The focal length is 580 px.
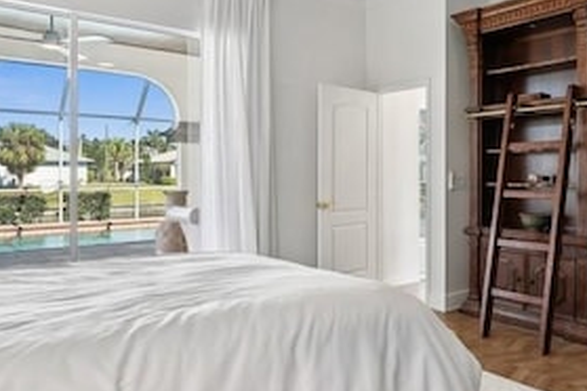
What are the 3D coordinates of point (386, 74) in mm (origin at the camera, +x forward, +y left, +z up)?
(5500, -929, 1180)

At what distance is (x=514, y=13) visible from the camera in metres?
4.35

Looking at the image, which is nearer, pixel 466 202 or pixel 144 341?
pixel 144 341

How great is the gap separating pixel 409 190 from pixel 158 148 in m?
2.90

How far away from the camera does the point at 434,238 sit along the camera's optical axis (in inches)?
197

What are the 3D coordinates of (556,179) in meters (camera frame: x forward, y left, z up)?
(4.15, -2.04, 0.12)

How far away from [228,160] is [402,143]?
7.92ft

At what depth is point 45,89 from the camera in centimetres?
453

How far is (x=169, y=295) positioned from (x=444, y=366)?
909mm

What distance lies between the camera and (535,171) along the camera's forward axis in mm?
4644

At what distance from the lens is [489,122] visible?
485cm

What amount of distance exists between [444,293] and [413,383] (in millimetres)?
3253

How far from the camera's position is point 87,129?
4.64 m

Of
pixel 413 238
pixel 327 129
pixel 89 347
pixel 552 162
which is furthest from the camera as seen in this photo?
pixel 413 238

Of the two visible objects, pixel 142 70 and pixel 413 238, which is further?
pixel 413 238

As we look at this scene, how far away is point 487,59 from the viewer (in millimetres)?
4880

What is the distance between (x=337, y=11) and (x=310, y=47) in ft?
1.61

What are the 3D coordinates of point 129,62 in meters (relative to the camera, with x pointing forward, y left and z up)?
(4.81, 1.20, 1.05)

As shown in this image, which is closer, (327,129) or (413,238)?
(327,129)

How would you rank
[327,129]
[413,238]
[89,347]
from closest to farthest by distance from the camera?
[89,347]
[327,129]
[413,238]

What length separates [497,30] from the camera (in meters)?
4.57

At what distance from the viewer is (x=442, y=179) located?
4874mm

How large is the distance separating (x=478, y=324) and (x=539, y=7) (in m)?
2.58
